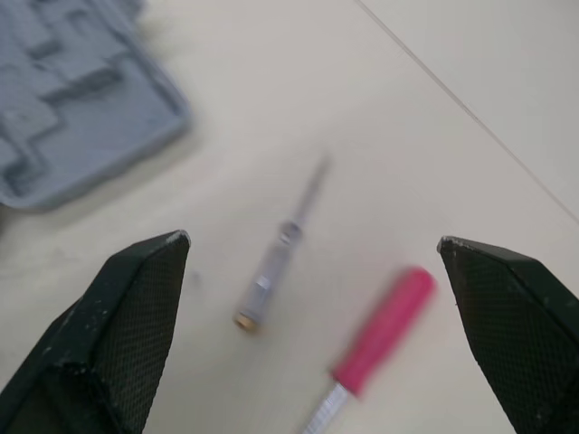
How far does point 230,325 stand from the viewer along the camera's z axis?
0.199m

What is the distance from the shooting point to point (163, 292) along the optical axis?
8.1 centimetres

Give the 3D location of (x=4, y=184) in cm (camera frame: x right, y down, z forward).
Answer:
(-15.7, -1.9, 19.1)

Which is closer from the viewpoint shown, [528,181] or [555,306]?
[555,306]

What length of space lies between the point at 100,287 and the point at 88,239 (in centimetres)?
16.0

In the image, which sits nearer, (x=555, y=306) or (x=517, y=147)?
(x=555, y=306)

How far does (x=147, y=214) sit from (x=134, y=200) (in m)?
0.012

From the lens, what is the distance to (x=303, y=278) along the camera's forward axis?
0.218 m

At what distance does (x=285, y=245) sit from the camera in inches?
8.83

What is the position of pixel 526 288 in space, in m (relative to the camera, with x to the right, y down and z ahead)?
(0.044, 0.013, 0.066)

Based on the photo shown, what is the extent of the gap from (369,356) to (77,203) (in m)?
0.192

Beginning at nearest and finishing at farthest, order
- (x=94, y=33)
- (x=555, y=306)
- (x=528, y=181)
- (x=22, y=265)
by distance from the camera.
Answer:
(x=555, y=306)
(x=22, y=265)
(x=94, y=33)
(x=528, y=181)

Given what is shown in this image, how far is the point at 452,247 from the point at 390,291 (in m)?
0.138

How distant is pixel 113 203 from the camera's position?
0.686 ft

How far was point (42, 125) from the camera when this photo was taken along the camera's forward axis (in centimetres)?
21.1

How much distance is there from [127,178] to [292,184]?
0.104m

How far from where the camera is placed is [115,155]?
209mm

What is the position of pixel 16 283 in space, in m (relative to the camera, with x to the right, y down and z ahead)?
(-0.148, 0.034, 0.187)

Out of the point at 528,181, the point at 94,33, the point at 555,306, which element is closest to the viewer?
the point at 555,306

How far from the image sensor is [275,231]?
0.226 m

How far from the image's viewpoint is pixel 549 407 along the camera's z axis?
61 mm

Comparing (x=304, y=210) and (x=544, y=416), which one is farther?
(x=304, y=210)

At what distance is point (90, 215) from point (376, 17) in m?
0.281
